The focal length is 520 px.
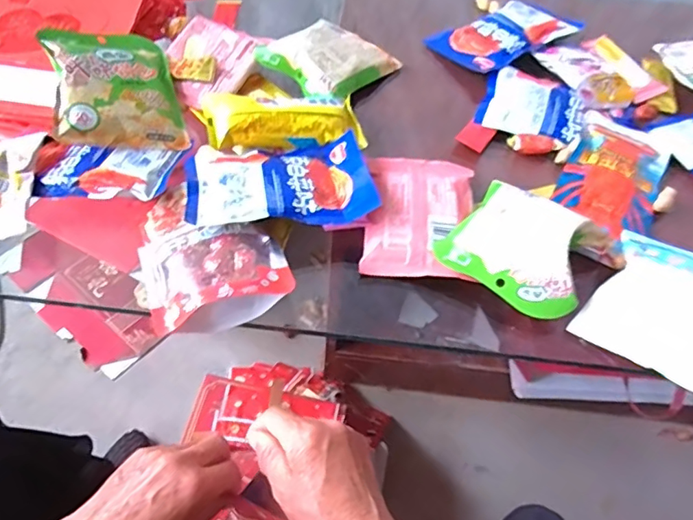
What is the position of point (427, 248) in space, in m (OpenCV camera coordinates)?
(0.073, -0.010, 0.481)

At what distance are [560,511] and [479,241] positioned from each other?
24.92 inches

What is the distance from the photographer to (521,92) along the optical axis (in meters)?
0.612

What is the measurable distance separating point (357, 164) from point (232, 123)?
5.25 inches

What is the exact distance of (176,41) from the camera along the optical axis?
634 mm

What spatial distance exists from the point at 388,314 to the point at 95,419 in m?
0.512

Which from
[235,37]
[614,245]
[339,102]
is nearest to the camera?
[614,245]

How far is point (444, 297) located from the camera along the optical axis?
855mm

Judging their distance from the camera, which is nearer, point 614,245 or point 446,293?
point 614,245

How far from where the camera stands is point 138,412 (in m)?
0.855

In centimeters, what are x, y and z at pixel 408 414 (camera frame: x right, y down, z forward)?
(10.6, 26.6, 89.9)

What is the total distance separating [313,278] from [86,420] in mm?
460

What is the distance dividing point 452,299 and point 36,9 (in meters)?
0.689

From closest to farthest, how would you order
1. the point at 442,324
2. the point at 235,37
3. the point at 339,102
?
the point at 339,102 < the point at 235,37 < the point at 442,324

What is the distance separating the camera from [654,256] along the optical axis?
1.475ft

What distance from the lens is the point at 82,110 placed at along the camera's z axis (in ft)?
1.656

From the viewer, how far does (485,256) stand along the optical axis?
17.87 inches

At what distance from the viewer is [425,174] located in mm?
528

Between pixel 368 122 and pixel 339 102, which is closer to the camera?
pixel 339 102

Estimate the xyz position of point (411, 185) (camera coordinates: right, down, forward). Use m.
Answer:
(0.063, -0.073, 0.517)

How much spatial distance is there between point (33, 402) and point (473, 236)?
80.8 centimetres

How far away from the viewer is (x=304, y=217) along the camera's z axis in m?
0.476

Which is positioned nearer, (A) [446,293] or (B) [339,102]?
(B) [339,102]
